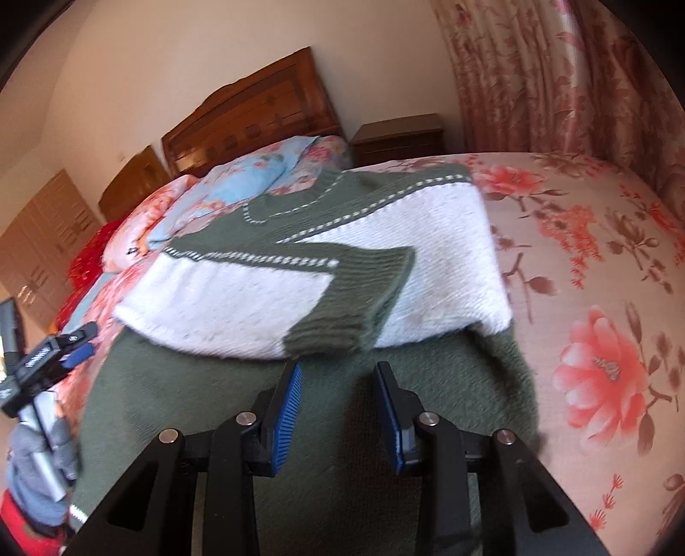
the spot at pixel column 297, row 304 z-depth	16.1 centimetres
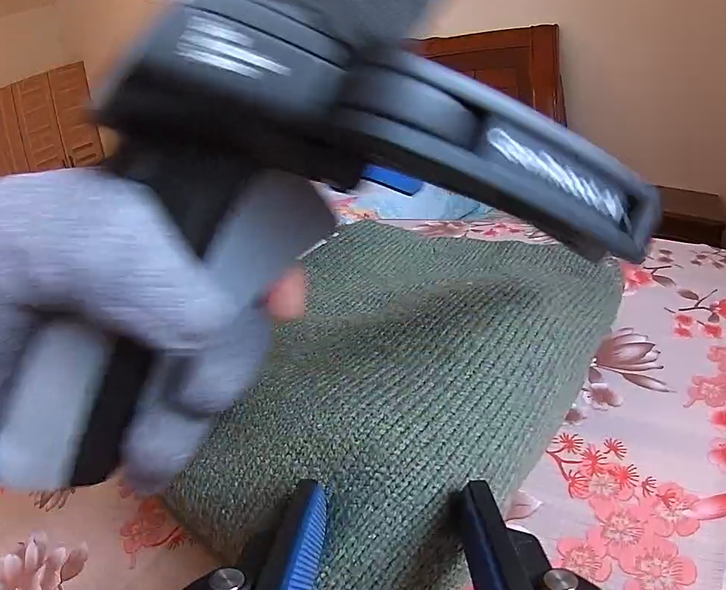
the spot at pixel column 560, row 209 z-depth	8.9 centimetres
